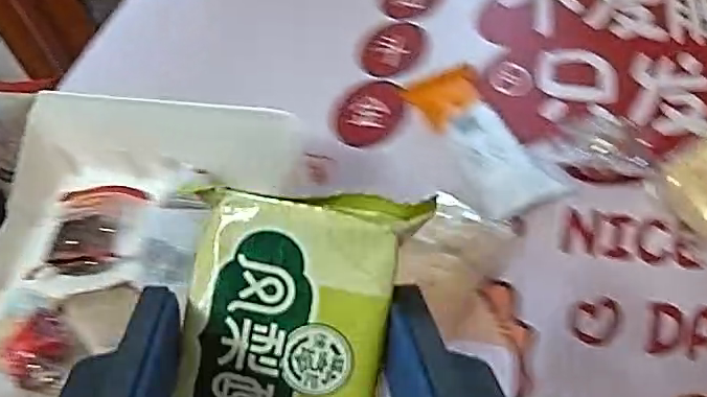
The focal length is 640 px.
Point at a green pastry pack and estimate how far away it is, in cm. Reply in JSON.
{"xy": [291, 282], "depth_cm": 11.2}
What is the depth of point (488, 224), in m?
0.353
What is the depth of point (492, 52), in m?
0.464
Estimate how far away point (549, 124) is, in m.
0.406
